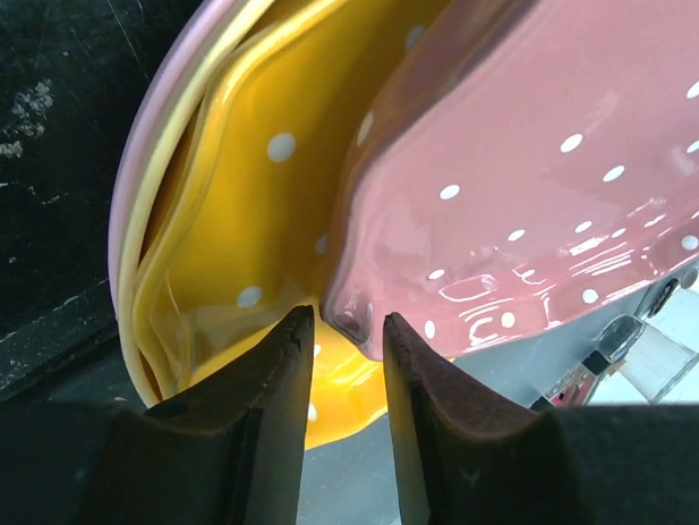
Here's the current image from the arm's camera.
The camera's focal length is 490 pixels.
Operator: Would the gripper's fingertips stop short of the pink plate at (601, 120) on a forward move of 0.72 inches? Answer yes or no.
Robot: Yes
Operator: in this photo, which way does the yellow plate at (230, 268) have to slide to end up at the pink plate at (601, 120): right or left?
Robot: right
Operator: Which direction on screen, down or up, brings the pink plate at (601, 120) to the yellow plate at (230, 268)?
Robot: down
